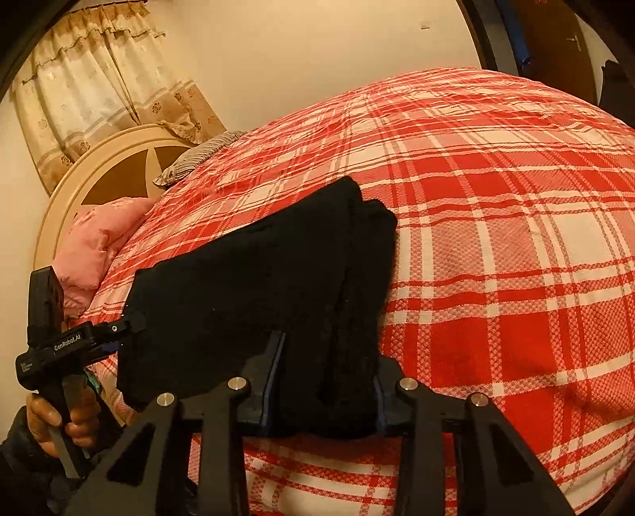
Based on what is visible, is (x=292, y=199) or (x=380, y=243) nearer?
(x=380, y=243)

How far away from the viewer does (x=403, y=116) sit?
33.8 cm

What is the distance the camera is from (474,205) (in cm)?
14.4

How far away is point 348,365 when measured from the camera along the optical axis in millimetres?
98

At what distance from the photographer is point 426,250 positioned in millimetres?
140

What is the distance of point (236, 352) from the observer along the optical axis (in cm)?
14.3

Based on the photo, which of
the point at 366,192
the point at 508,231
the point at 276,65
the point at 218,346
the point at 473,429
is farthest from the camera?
the point at 276,65

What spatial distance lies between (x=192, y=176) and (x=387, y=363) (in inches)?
45.98

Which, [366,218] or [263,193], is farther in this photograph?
[263,193]

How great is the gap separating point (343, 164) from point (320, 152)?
11.3 cm

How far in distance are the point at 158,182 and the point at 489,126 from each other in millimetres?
1595

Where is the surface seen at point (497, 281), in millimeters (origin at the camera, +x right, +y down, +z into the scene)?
(96, 5, 107)

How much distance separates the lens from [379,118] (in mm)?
374

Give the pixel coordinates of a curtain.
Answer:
[99, 79]

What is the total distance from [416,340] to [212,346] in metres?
0.130

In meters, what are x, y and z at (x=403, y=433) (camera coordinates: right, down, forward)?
(0.027, 0.051, 0.063)

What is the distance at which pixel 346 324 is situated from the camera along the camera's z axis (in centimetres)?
11.5

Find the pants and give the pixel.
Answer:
(258,286)

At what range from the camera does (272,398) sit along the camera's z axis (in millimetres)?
77
